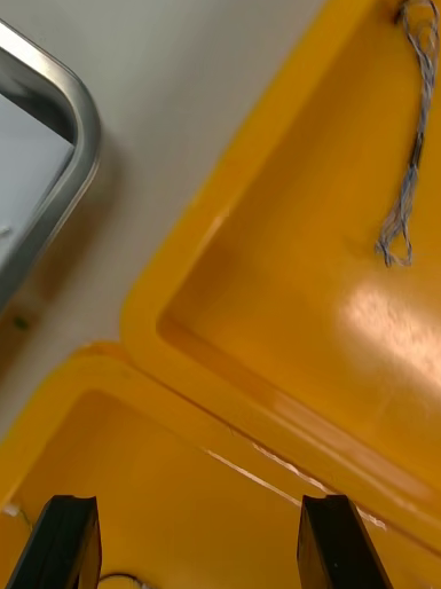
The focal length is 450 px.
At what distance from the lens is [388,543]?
0.222 m

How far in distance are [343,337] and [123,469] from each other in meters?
0.150

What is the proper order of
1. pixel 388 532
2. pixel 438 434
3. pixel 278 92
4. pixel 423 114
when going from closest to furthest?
1. pixel 278 92
2. pixel 388 532
3. pixel 423 114
4. pixel 438 434

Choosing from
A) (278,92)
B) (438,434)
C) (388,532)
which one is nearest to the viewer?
(278,92)

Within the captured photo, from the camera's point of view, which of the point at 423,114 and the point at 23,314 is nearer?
the point at 23,314

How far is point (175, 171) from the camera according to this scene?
248 millimetres

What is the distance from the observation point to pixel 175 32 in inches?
9.47

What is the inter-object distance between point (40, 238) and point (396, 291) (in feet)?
0.675

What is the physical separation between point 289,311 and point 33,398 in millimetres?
148

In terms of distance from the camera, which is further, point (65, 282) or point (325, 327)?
point (325, 327)

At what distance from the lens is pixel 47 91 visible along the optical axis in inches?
8.27

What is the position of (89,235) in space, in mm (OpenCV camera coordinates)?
(-71, -32, 242)

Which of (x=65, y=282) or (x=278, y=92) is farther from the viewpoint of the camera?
(x=65, y=282)

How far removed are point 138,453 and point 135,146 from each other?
17.2cm

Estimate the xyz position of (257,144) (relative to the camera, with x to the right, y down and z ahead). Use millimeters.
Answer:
(15, -62, 188)

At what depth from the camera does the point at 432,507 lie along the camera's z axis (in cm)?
25.2

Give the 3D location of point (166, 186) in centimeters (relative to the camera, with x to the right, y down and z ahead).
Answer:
(-3.0, -6.0, 24.8)

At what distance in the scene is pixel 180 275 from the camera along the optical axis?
0.187 meters

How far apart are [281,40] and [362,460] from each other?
23.8cm

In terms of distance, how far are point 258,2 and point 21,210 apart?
0.565ft

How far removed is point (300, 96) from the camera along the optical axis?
0.189 meters

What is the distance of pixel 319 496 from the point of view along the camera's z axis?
212mm

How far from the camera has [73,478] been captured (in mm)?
251
